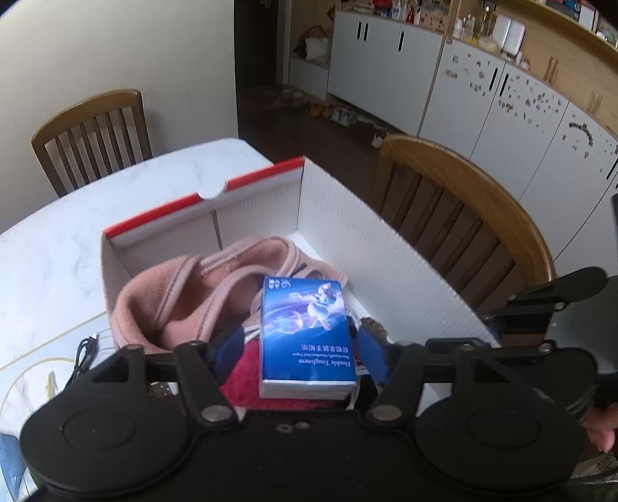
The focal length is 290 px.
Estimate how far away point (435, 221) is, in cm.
145.3
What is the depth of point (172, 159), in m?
0.44
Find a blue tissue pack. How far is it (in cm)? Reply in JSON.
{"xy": [308, 360], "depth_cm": 14.5}
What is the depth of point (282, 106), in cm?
232.1
